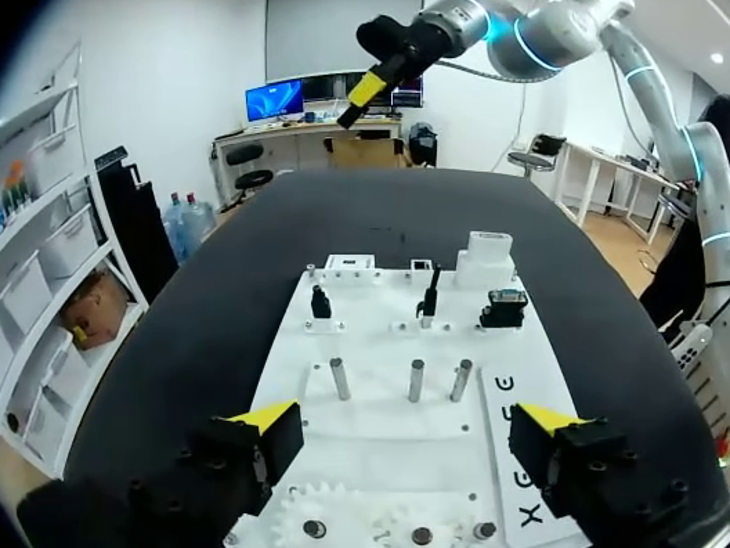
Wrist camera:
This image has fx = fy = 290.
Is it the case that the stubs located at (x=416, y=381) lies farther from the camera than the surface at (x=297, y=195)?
No
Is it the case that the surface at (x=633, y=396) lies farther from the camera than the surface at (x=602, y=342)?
No
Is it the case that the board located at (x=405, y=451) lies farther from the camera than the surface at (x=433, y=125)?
No
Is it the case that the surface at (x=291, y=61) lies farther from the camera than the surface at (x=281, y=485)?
Yes
